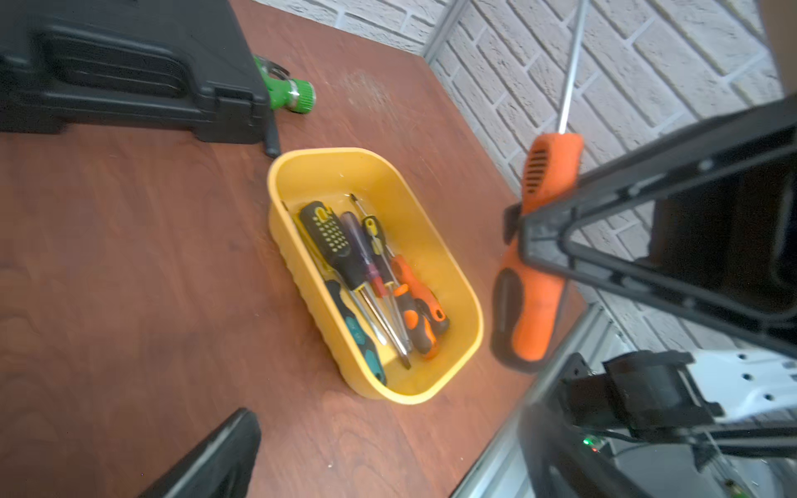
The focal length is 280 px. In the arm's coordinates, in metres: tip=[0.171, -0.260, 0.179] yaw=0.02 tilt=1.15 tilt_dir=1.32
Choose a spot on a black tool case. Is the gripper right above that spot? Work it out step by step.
Black tool case: pixel (139, 63)
Going straight down, the gripper lands at: (280, 440)
Error right in the picture ≈ -0.184 m
Error up in the picture ≈ 0.250 m
Picture right, in the arm's axes = (cos(yaw), sin(yaw)) = (cos(0.02), sin(0.02)) = (1.000, 0.020)
Picture up, in the arm's axes = (-sin(yaw), cos(yaw)) = (-0.020, 1.000)
Move = error right × picture right + error up × picture up = -0.184 × (1.000, 0.020) + 0.250 × (-0.020, 1.000) = (-0.189, 0.246) m
Goal = tip + move = (0.171, -0.260) + (-0.189, 0.246) = (-0.018, -0.014) m
Length of the move = √((-0.189)² + 0.246²) = 0.310 m
Lined up (within 0.02 m)? 0.310 ≥ 0.02, so no
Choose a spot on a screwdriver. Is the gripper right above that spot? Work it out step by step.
Screwdriver: pixel (322, 225)
Going straight down, the gripper lands at: (280, 440)
Error right in the picture ≈ -0.009 m (as if seen from straight overhead; perspective puts the point's pixel right of the landing spot)
Error up in the picture ≈ 0.160 m
Picture right, in the arm's axes = (cos(yaw), sin(yaw)) = (cos(0.02), sin(0.02)) = (1.000, 0.020)
Picture up, in the arm's axes = (-sin(yaw), cos(yaw)) = (-0.020, 1.000)
Move = error right × picture right + error up × picture up = -0.009 × (1.000, 0.020) + 0.160 × (-0.020, 1.000) = (-0.012, 0.160) m
Goal = tip + move = (0.171, -0.260) + (-0.012, 0.160) = (0.159, -0.100) m
Length of the move = √((-0.012)² + 0.160²) = 0.160 m
Lined up (within 0.02 m)? 0.160 ≥ 0.02, so no
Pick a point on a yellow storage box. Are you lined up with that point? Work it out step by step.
Yellow storage box: pixel (311, 175)
Going straight down, the gripper lands at: (280, 440)
Error right in the picture ≈ -0.026 m (as if seen from straight overhead; perspective puts the point's pixel right of the landing spot)
Error up in the picture ≈ 0.228 m
Picture right, in the arm's axes = (cos(yaw), sin(yaw)) = (cos(0.02), sin(0.02)) = (1.000, 0.020)
Picture up, in the arm's axes = (-sin(yaw), cos(yaw)) = (-0.020, 1.000)
Move = error right × picture right + error up × picture up = -0.026 × (1.000, 0.020) + 0.228 × (-0.020, 1.000) = (-0.031, 0.227) m
Goal = tip + move = (0.171, -0.260) + (-0.031, 0.227) = (0.140, -0.033) m
Length of the move = √((-0.031)² + 0.227²) = 0.229 m
Lined up (within 0.02 m)? 0.229 ≥ 0.02, so no
